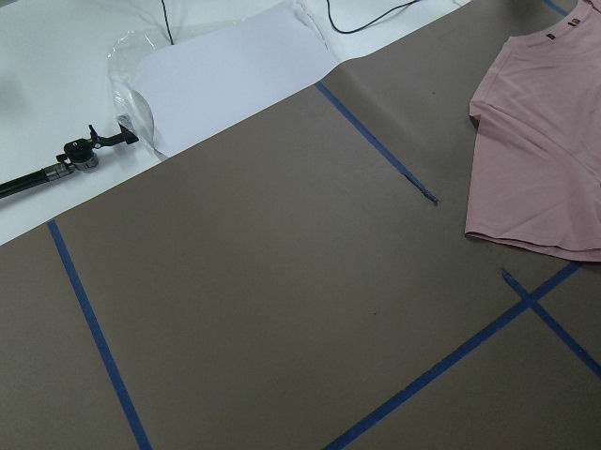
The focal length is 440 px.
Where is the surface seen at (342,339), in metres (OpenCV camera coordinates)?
(0.043, 0.118, 0.456)

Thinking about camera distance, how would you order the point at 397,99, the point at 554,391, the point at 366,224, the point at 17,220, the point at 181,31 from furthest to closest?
the point at 181,31
the point at 17,220
the point at 397,99
the point at 366,224
the point at 554,391

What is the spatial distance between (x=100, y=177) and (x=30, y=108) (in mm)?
226

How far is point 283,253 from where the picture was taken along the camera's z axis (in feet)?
1.666

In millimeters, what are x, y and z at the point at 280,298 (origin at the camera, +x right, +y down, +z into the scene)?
(-23, 78, 481)

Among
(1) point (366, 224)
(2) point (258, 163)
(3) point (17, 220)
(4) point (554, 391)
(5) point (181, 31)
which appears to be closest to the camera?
(4) point (554, 391)

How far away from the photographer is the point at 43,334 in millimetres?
475

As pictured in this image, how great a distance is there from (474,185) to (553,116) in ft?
0.534

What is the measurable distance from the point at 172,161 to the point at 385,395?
0.389 metres

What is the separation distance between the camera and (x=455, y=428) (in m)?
0.411

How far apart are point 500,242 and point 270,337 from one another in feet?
0.921

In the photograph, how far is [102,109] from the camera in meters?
0.768

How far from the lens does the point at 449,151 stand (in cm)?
56.4

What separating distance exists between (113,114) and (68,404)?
0.502 metres

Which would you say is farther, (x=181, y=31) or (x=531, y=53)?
(x=181, y=31)

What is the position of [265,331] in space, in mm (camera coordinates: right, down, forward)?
(-38, 111, 465)

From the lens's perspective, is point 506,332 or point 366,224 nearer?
point 506,332

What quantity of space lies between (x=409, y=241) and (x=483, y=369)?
15.5 centimetres

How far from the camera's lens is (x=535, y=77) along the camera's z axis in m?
0.618

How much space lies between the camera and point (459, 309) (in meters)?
0.465

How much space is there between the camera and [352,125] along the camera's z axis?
59.4 cm

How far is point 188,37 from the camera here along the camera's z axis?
85.4 cm

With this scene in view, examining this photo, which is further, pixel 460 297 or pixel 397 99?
pixel 397 99
